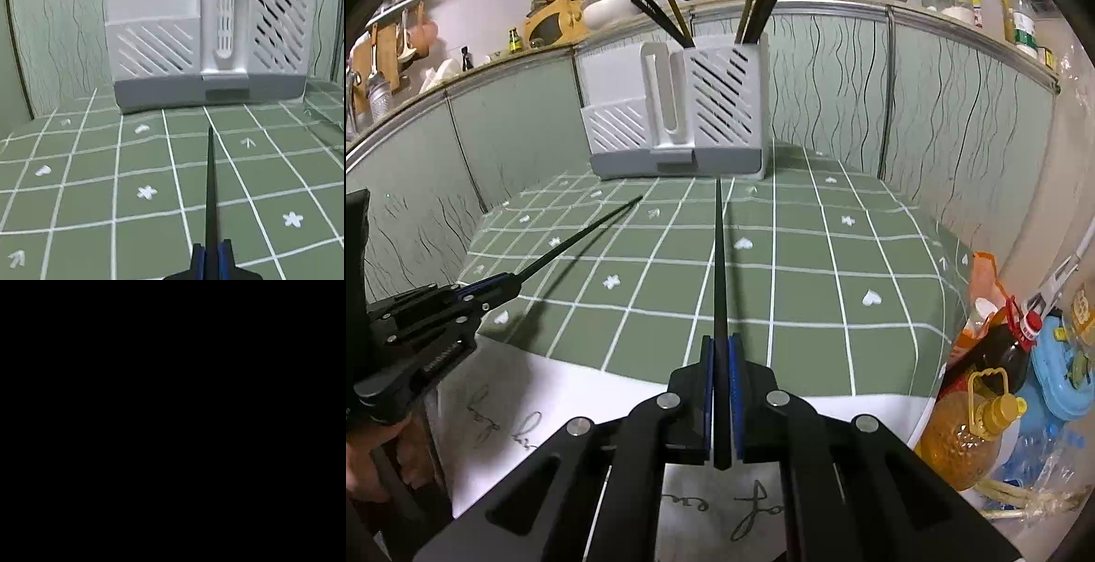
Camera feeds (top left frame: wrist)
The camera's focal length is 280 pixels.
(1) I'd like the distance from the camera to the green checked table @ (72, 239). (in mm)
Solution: I'd say 174 millimeters.
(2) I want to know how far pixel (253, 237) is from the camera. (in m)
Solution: Looks like 0.162 meters.
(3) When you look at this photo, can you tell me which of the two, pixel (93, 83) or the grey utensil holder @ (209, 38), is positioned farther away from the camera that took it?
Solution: Pixel (93, 83).
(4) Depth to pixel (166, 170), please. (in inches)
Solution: Somewhere near 8.9 inches.
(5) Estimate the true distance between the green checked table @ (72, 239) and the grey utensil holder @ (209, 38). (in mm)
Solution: I'd say 246 millimeters.
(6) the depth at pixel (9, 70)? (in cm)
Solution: 74.0 centimeters or so.
